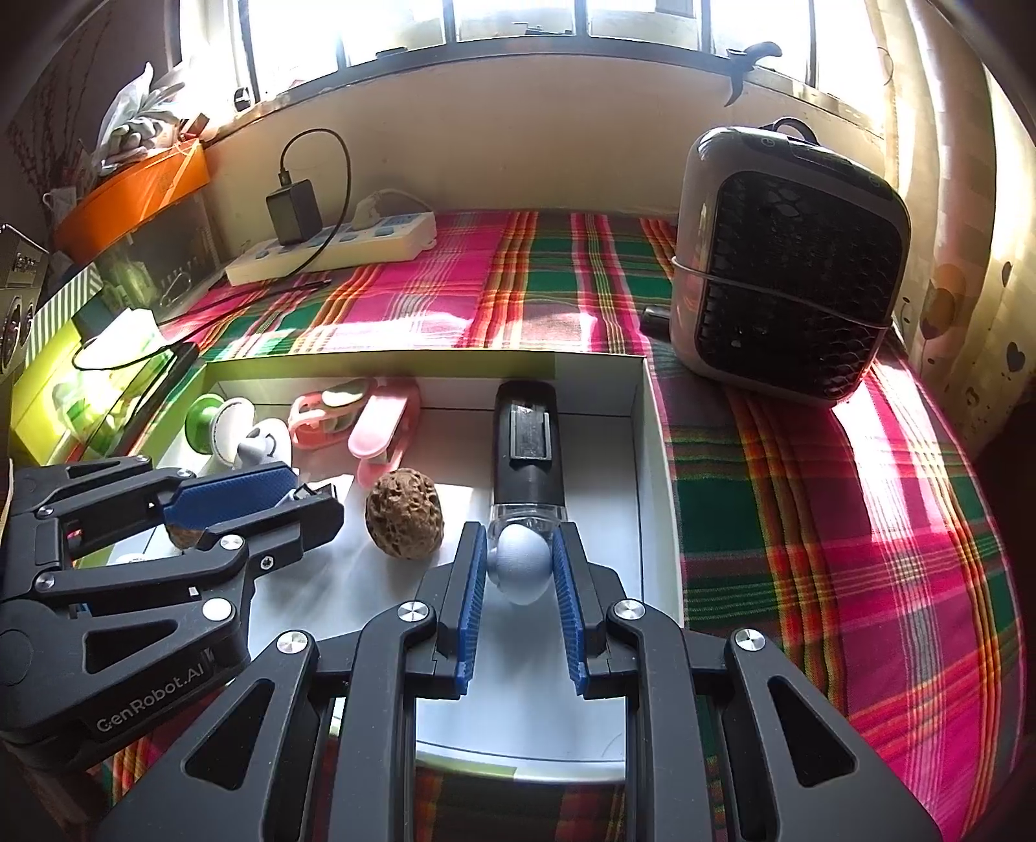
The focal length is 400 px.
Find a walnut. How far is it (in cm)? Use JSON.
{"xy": [405, 513], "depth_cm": 12.1}
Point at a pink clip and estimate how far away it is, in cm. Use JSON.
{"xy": [386, 425], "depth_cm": 15.0}
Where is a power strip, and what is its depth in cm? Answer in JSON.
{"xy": [397, 238], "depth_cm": 31.0}
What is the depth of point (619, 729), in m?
0.093
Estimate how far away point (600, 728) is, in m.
0.094
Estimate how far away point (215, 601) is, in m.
0.067
